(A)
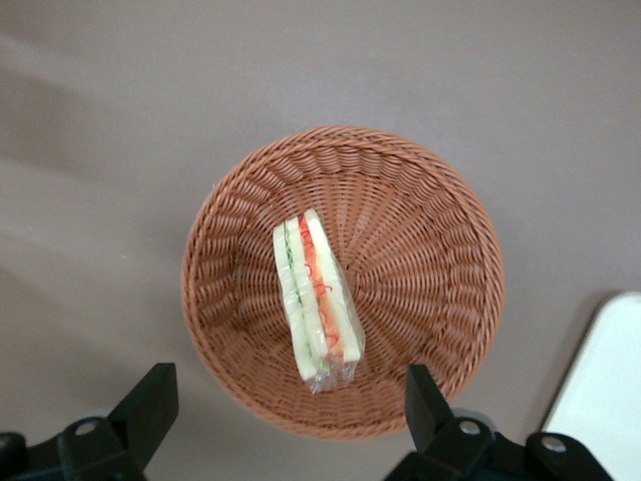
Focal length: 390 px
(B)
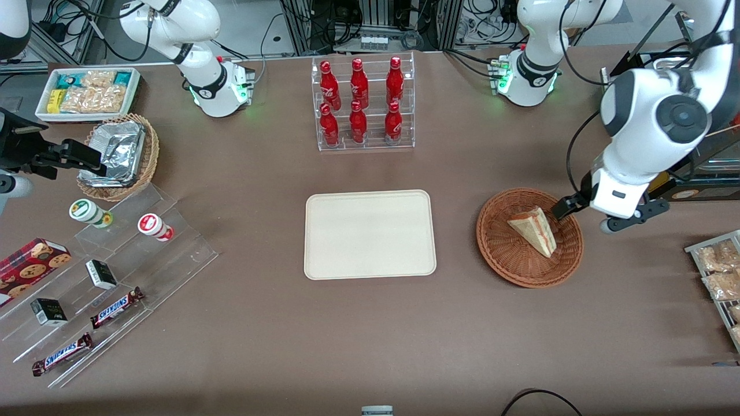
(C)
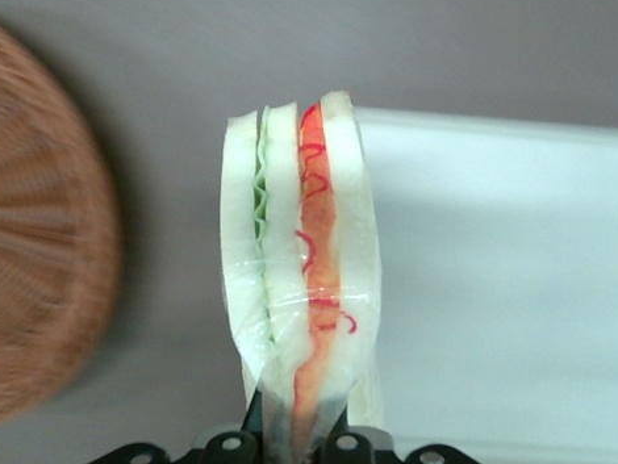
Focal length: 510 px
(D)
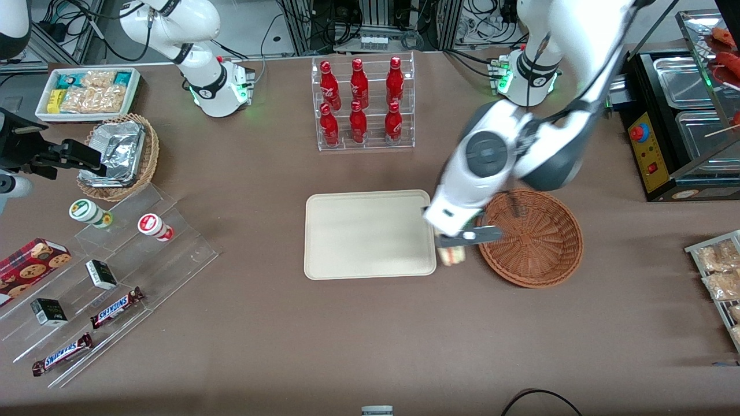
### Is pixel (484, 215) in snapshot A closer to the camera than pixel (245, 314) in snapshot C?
nope

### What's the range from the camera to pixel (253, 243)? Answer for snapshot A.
39 centimetres

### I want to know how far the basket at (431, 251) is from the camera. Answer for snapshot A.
39 centimetres

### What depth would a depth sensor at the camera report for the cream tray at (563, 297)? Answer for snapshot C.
36 centimetres

